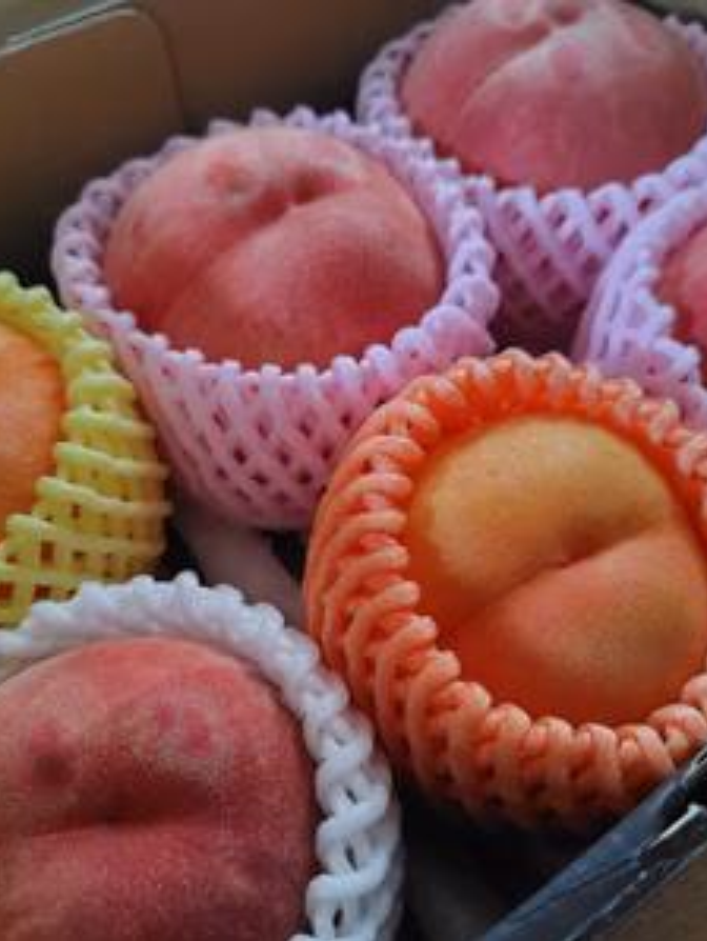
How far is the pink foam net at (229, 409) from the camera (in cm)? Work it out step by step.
Opposite edges: (172, 472), (463, 195)
Actual span: about 10.9 cm
Span in pixels = sqrt((463 - 172)^2 + (472 - 195)^2) = 402 px
Focal length: about 840 px
Distance = focal length * actual span / span in pixels = 840 * 10.9 / 402 = 22.8 cm
